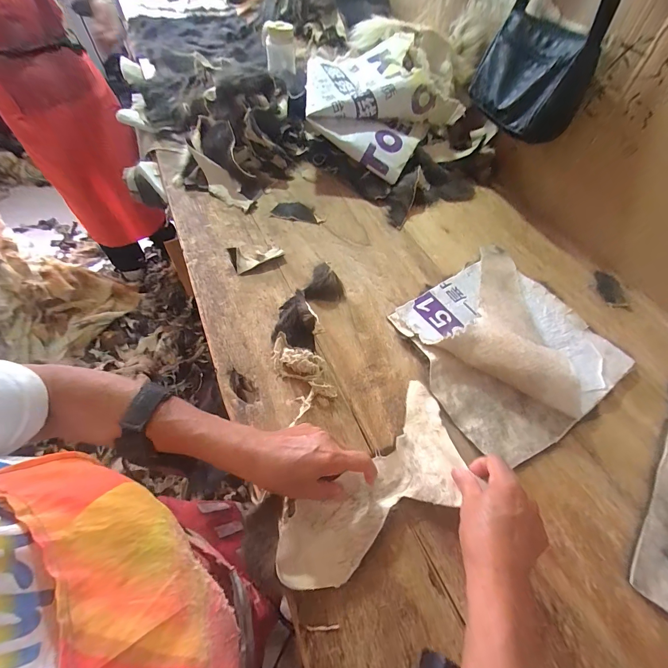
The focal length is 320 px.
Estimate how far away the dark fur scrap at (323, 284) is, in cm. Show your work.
Edges: (302, 290), (345, 290)
Real size ≈ 7.0 cm
Size in pixels = 345 - 302 = 43 px
Distance = focal length × real size / size in pixels = 320 × 7.0 / 43 = 52.1 cm
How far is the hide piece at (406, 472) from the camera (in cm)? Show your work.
Edges: (443, 423), (285, 586)
Real size ≈ 25.3 cm
Size in pixels = √((443 - 285)² + (586 - 423)²) = 227 px
Distance = focal length × real size / size in pixels = 320 × 25.3 / 227 = 35.7 cm
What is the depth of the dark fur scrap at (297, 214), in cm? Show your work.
Edges: (270, 213), (324, 220)
Real size ≈ 11.3 cm
Size in pixels = √((324 - 270)² + (220 - 213)²) = 54 px
Distance = focal length × real size / size in pixels = 320 × 11.3 / 54 = 67.0 cm
